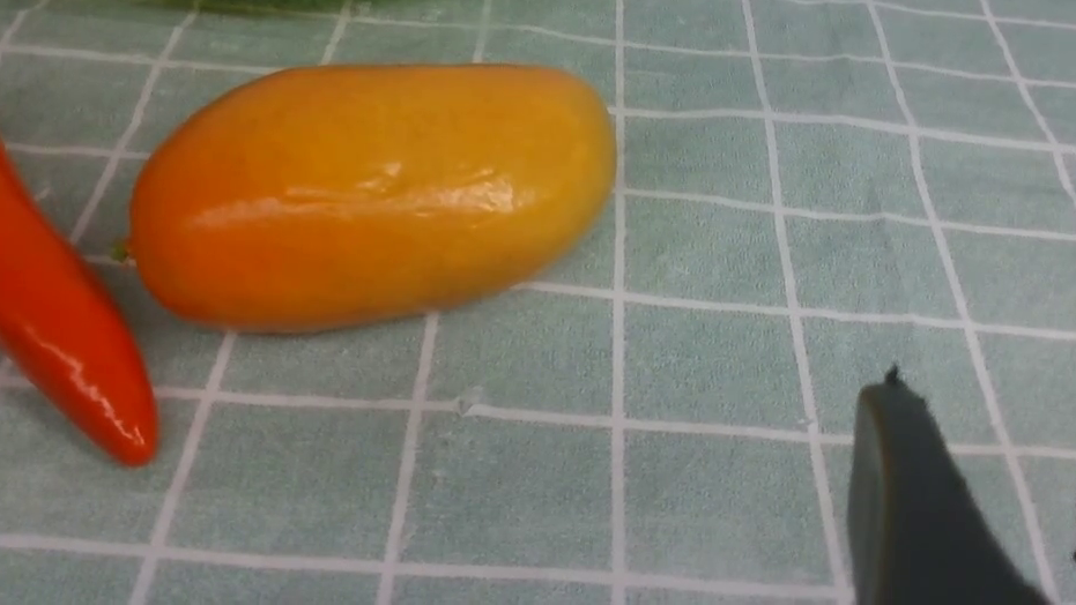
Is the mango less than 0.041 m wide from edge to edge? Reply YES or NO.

NO.

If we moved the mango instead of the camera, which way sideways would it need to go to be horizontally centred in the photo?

Right.

